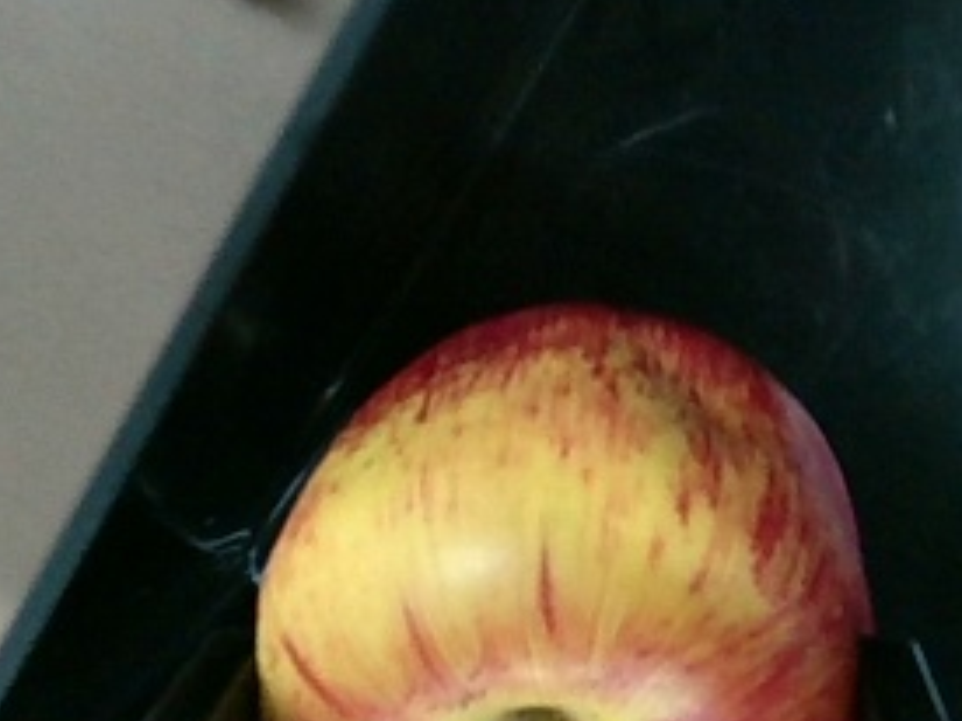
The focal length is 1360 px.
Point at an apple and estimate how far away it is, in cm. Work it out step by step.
Pixel: (561, 649)
Opposite edges: (258, 636), (854, 683)
Apparent span = √((854 − 258)² + (683 − 636)²) = 598 px
True span ≈ 6.2 cm
Depth = focal length × true span ÷ apparent span = 1360 × 6.2 ÷ 598 = 14.1 cm
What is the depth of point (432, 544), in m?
0.131
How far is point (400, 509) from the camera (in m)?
0.134
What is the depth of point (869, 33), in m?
0.233
